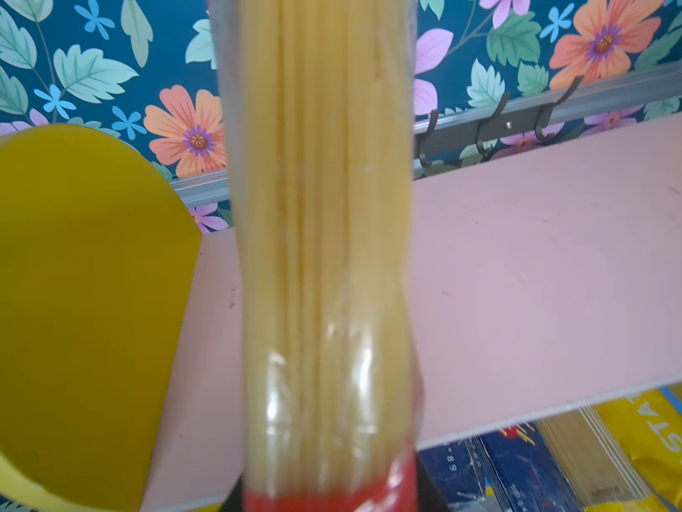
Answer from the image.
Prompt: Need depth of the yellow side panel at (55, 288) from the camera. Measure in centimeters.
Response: 11.9

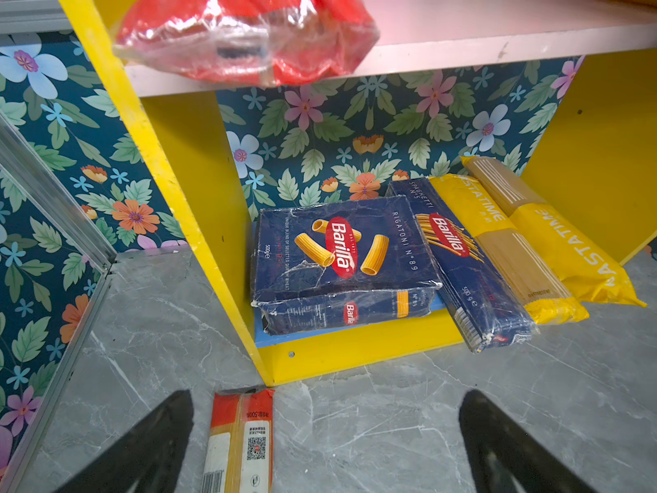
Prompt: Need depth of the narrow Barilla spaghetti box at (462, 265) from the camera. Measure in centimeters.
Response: 32.7

